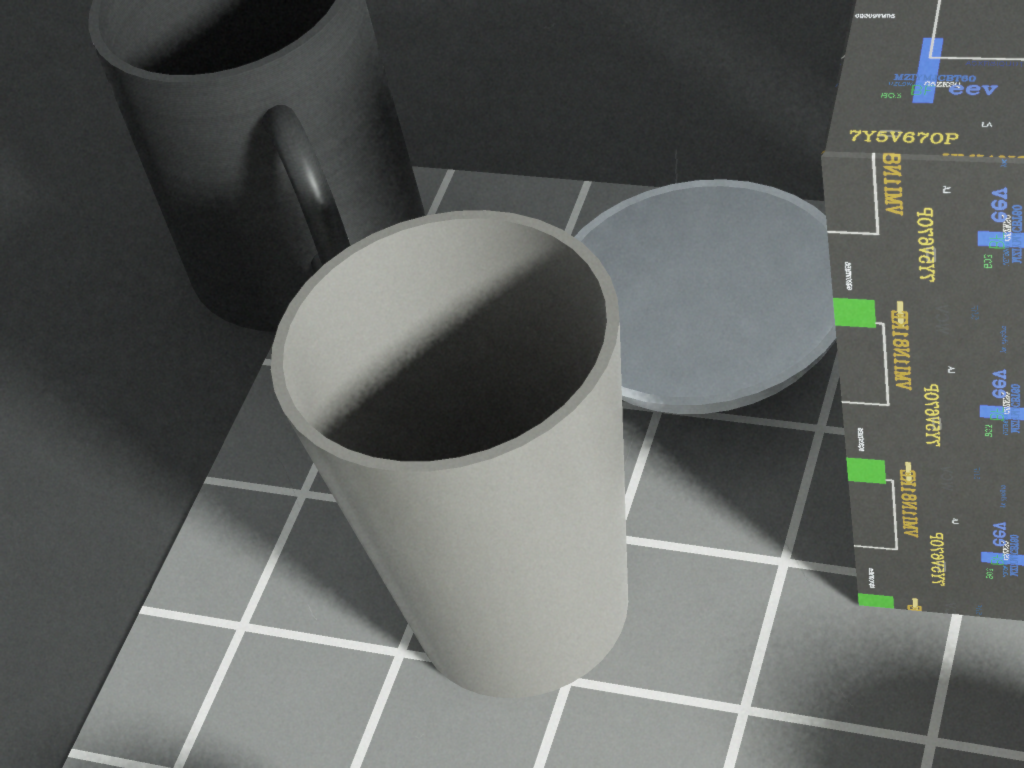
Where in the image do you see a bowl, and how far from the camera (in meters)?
(715,292), 0.643 meters

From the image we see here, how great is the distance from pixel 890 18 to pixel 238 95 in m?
0.210

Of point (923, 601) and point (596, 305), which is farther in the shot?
point (923, 601)

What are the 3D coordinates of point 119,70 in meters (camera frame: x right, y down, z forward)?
(-0.114, -0.091, 0.604)

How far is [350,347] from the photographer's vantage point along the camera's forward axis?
1.750 ft

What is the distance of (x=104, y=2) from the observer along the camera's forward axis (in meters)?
0.629

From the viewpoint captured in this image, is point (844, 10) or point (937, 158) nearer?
point (937, 158)

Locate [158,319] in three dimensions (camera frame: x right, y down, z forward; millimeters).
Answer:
(-117, -21, 686)

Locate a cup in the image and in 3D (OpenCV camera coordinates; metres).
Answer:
(460, 382), at (-0.014, 0.000, 0.559)

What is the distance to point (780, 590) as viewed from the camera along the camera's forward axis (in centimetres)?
56.9

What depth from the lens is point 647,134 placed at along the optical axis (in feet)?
2.312

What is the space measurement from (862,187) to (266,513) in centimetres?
24.3

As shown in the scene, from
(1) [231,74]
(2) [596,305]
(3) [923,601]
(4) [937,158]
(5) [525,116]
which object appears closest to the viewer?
(4) [937,158]

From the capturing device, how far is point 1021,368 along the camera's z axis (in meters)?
0.476

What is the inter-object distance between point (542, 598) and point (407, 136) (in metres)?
0.251

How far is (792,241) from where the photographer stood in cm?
63.7

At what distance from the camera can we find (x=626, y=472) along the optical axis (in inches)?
23.88

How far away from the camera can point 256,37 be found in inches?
26.74

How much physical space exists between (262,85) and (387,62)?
6.43 inches
